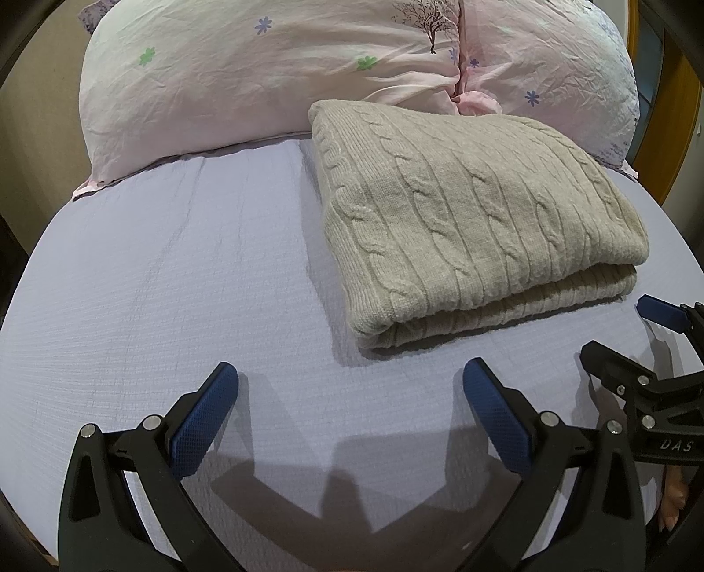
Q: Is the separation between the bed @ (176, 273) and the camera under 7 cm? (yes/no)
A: No.
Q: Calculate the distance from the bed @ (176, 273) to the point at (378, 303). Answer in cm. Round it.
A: 12 cm.
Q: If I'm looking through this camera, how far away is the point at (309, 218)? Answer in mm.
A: 165 mm.
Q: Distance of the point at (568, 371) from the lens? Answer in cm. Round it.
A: 11 cm.
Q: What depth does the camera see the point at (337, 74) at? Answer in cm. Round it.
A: 19 cm.
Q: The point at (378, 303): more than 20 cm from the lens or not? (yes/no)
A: No.
